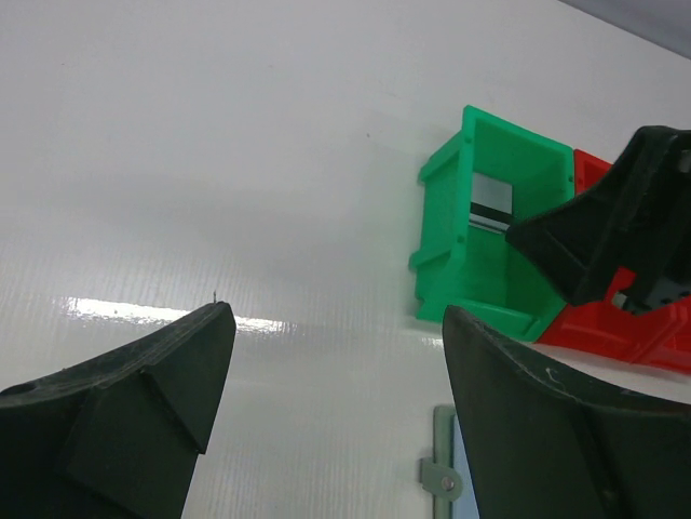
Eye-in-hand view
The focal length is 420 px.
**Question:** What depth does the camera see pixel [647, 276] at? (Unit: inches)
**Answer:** Looks like 8.6 in.

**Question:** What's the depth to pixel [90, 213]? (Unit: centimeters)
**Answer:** Approximately 31.2 cm.

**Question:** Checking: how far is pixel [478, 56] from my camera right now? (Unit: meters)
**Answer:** That's 0.489 m.

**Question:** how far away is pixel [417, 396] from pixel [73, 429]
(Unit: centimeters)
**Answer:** ~32.4 cm

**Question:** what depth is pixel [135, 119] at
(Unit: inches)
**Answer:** Approximately 13.4 in.

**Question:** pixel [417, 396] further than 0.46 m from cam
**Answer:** No

